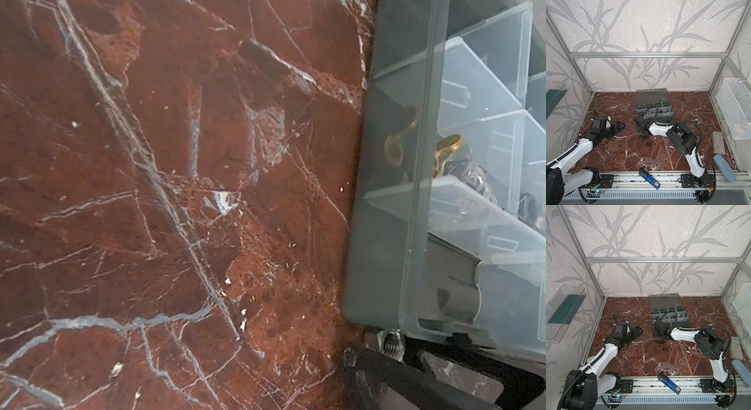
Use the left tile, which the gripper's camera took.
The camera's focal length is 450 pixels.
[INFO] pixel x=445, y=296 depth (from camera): 12.1 in
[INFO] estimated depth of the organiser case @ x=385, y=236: 8.8 in
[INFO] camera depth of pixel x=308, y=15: 9.8 in
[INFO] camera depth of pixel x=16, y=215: 5.9 in
